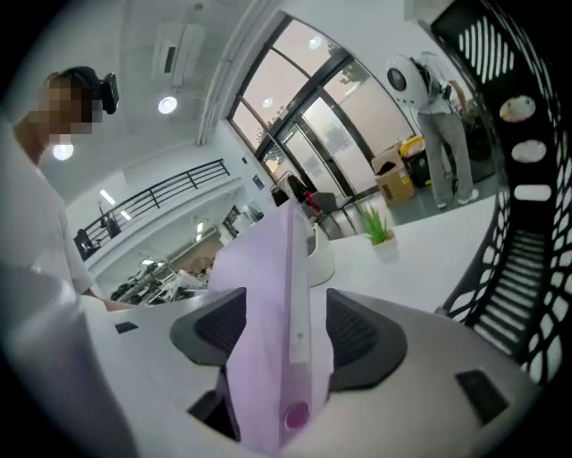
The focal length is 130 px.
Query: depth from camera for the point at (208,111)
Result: roughly 3.26 m
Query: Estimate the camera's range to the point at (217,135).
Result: roughly 4.09 m
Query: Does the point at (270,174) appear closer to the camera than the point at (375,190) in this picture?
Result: no
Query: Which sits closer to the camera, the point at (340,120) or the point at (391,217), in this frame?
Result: the point at (391,217)
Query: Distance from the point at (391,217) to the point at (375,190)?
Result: roughly 1.28 m
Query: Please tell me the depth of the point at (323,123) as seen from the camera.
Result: roughly 2.48 m
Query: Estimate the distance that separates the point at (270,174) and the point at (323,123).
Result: roughly 2.22 m
